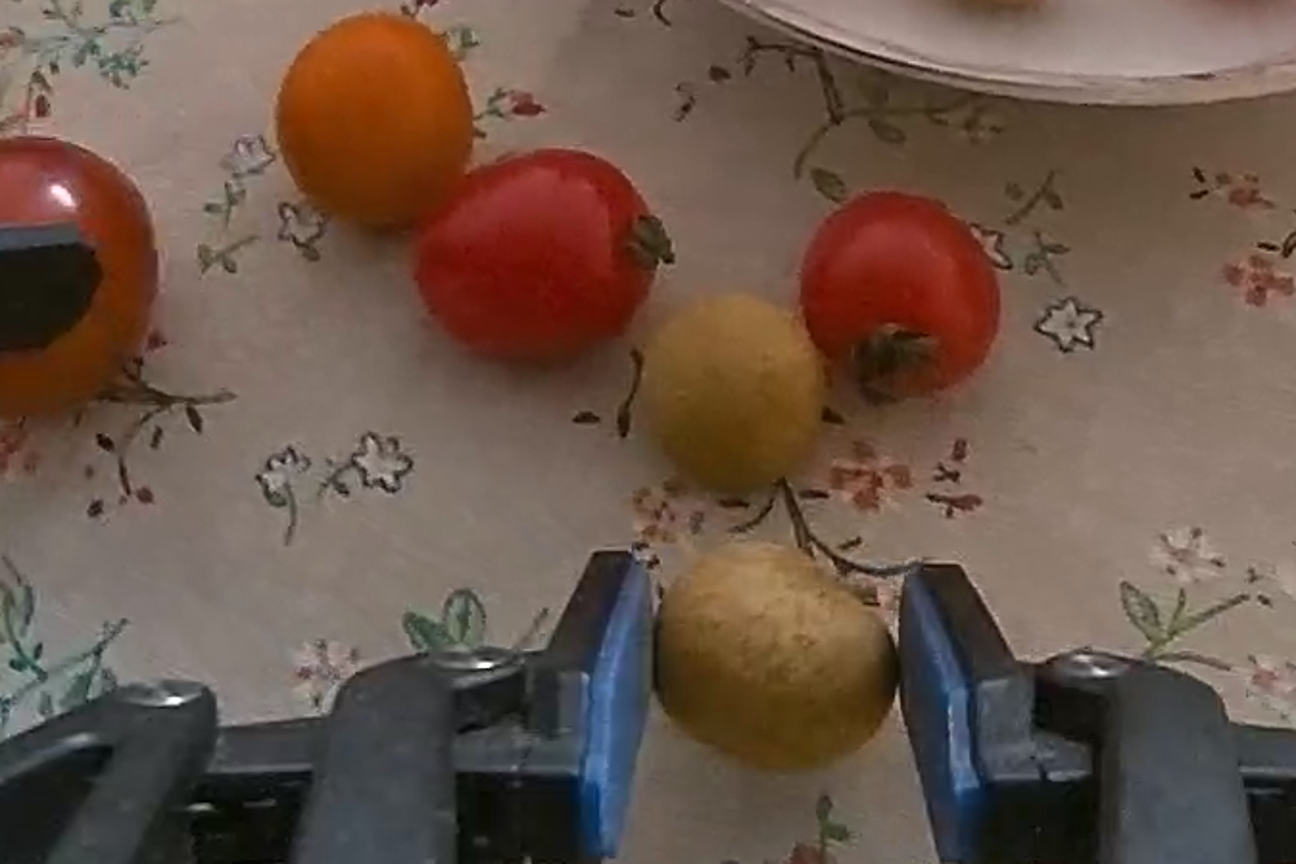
If a vertical line is drawn on the image halfway between the oval red tomato near (536,258) and the brown-tan fruit near (770,649), is the oval red tomato near (536,258) to its right or left?

Left

Splitting the picture with one vertical line so the oval red tomato near (536,258) and the brown-tan fruit near (770,649) land on different sides, which side gets the oval red tomato near (536,258): left or right?

Left

Plotting raw top-origin pixel (x, y) centers on a standard y-up chart, which point sits nearer the chart's bottom, the oval red tomato near (536,258) or the brown-tan fruit near (770,649)?

The oval red tomato

